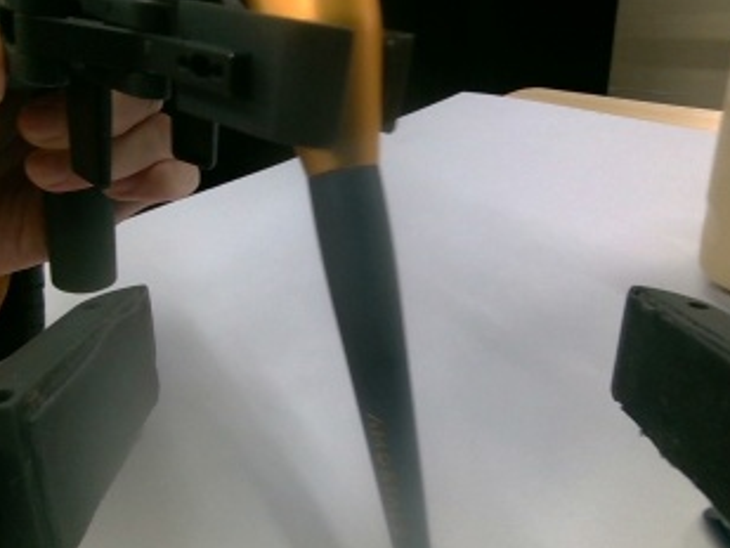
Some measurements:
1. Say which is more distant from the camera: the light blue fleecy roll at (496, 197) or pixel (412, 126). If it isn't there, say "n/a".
n/a
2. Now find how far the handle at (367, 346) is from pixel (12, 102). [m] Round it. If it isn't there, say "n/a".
0.15m
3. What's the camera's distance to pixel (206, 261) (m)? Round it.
0.39m
